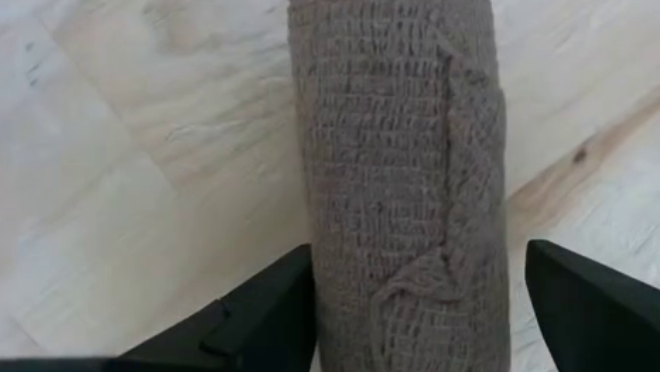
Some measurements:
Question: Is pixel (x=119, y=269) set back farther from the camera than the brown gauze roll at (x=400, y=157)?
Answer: Yes.

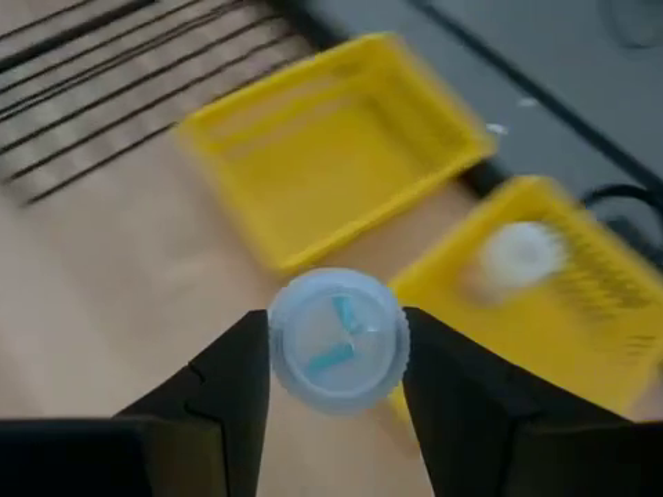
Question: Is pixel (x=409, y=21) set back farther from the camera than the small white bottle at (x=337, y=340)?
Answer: Yes.

